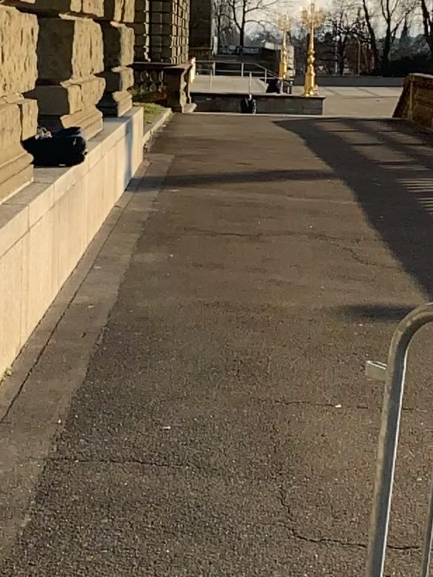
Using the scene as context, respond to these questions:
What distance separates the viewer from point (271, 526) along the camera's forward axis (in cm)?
396

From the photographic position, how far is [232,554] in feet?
12.3

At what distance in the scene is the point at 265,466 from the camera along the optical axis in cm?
445

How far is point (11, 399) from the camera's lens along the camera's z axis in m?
5.03

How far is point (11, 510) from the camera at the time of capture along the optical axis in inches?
157
